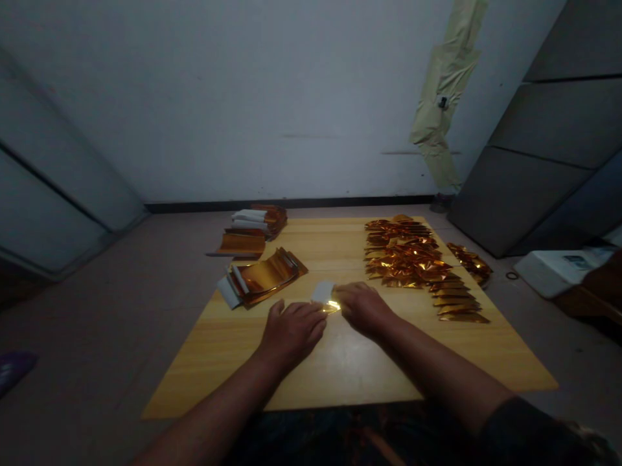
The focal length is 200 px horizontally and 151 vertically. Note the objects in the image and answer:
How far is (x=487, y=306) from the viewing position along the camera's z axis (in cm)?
37.0

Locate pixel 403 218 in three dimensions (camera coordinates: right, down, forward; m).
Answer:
(0.321, -0.067, 0.669)

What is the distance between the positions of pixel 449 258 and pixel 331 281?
325mm

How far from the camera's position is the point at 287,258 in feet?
1.69

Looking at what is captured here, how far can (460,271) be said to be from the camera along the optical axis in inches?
17.64

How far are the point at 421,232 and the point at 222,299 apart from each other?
57.7 centimetres

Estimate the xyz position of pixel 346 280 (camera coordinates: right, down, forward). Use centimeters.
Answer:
(8.4, 14.7, 47.1)

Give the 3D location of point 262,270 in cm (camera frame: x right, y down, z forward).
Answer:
(-11.0, 11.6, 50.4)

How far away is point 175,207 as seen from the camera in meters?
1.89

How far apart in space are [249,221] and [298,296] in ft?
1.01

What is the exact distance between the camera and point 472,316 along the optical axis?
1.178ft

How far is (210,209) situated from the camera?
1.98 metres

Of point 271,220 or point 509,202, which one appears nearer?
point 271,220

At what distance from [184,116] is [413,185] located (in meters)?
1.73

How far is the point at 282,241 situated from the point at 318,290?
24.6cm

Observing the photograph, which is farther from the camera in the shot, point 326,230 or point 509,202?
point 509,202

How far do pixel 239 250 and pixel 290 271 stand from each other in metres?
0.20

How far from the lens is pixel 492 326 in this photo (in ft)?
1.11

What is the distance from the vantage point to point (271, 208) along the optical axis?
65.9cm

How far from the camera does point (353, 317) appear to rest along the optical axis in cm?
36.6
